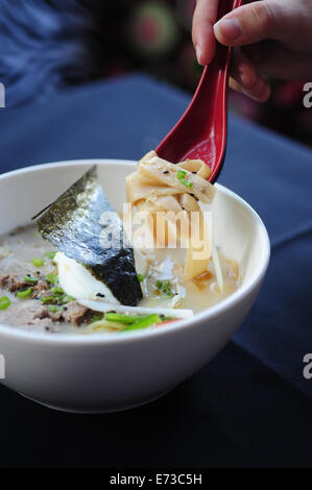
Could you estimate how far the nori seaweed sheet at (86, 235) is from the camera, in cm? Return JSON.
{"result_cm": 50.6}
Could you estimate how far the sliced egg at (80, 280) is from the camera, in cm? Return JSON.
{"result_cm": 49.1}
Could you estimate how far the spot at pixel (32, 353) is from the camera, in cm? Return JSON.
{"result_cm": 39.4}
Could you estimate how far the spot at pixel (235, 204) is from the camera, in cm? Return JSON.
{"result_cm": 51.5}
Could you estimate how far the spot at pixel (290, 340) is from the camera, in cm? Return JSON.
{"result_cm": 49.4}
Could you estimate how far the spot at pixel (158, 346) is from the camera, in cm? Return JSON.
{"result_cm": 39.5}
